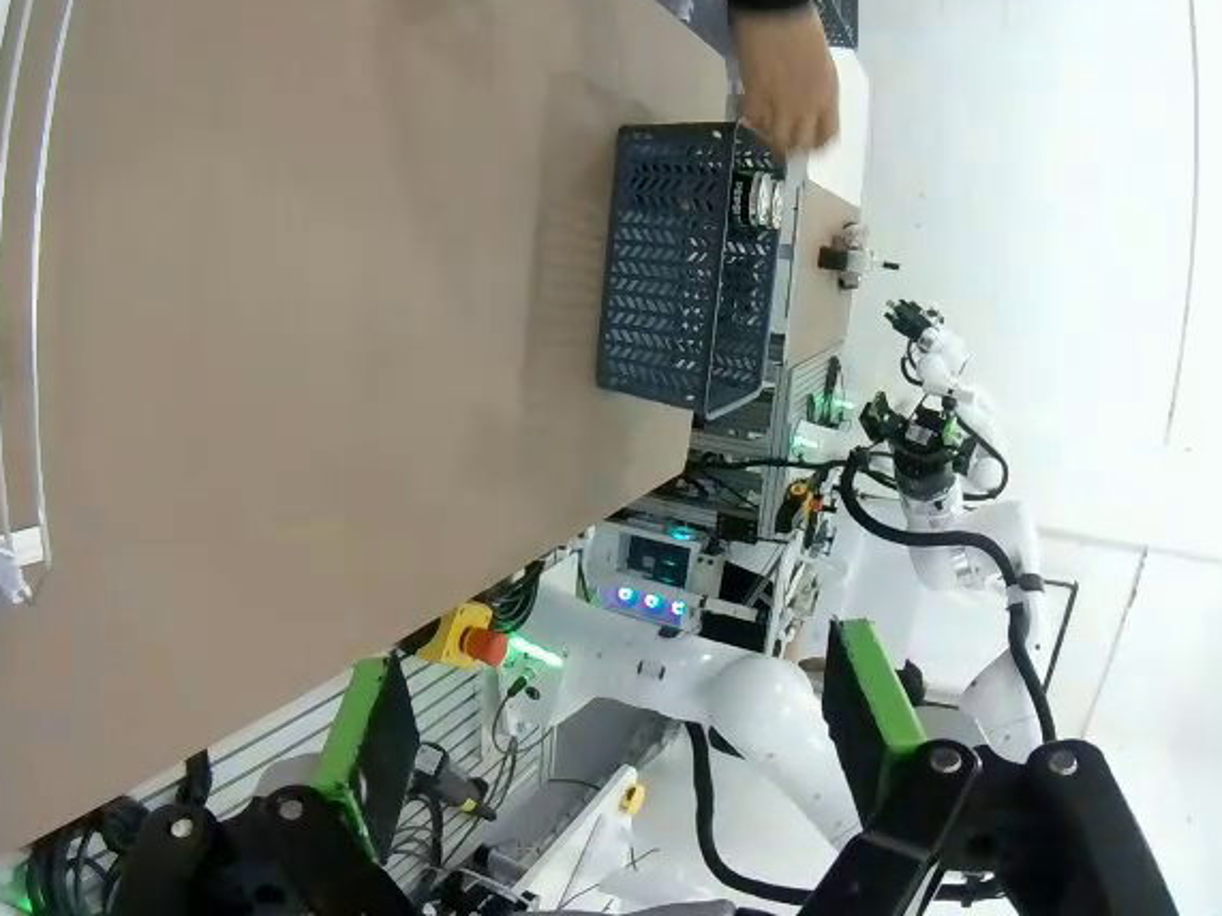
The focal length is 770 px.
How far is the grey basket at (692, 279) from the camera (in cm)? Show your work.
Physical span ≈ 27.6 cm
Opposite edges: (678, 404), (704, 125)
Span in pixels = √((704 − 678)² + (404 − 125)²) = 280 px
Distance = focal length × physical span / span in pixels = 770 × 27.6 / 280 = 75.9 cm
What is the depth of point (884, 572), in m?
2.791
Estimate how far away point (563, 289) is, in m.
0.716
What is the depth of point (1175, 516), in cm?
350.4
